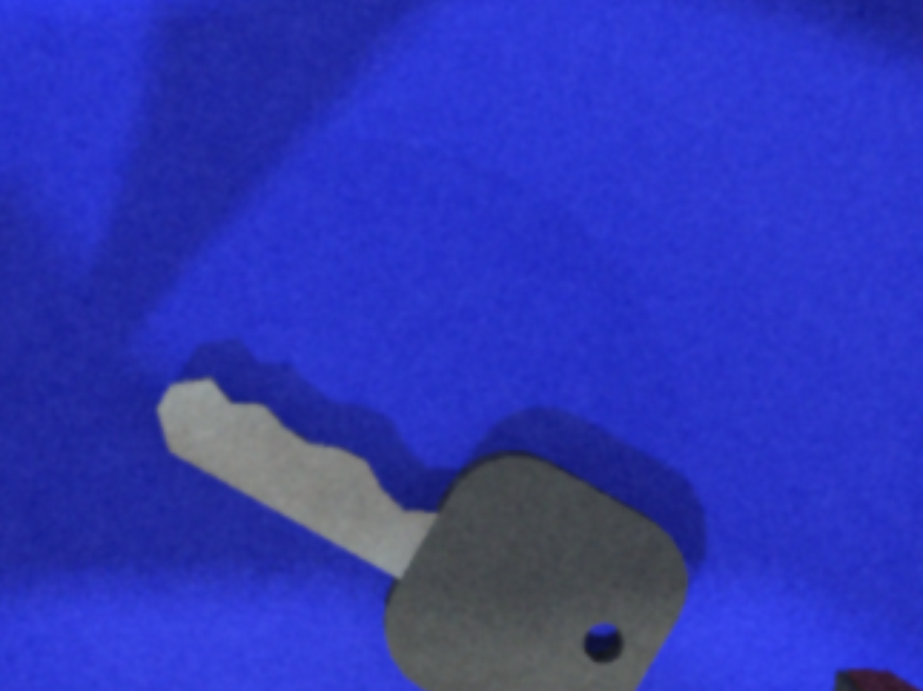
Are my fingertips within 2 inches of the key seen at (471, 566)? yes
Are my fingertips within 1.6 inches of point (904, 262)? no
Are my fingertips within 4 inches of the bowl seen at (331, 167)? yes
